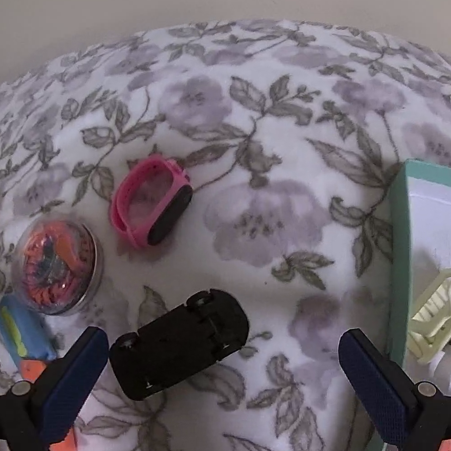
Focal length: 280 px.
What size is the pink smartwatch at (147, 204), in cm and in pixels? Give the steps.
True size ≈ 5.9 cm
Opposite edges: (122, 237), (178, 165)
Apparent size = √((178 − 122)² + (237 − 165)²) = 91 px
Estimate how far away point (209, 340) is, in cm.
12.7
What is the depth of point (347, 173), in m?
0.171
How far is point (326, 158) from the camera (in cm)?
17.7
